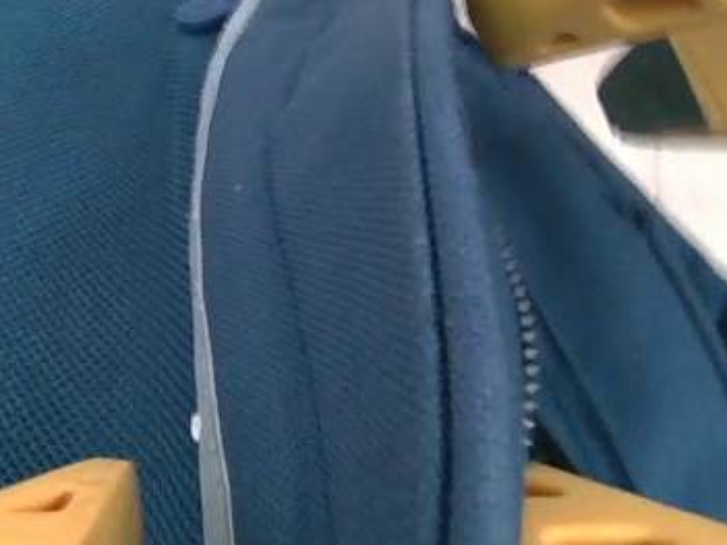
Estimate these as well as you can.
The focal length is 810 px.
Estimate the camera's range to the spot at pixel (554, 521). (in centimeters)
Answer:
7.7 cm
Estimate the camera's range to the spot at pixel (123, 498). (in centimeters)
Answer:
9.1 cm
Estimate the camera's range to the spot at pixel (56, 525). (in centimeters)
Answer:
7.4 cm
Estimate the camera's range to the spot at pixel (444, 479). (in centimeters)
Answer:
6.7 cm
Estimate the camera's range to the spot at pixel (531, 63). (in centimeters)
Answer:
10.9 cm
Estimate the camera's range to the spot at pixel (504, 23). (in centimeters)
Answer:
10.4 cm
